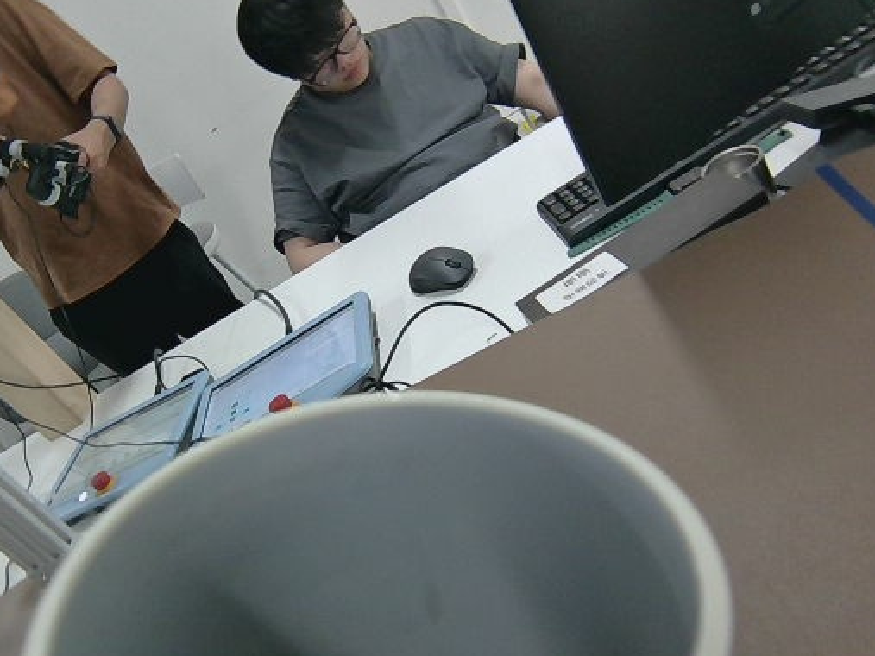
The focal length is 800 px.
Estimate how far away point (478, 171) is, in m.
1.294
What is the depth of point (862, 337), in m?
0.472
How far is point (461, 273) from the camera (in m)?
1.037
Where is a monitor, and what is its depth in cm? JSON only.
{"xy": [653, 52], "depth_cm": 63.6}
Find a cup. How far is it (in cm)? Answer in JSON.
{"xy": [446, 587], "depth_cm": 14.0}
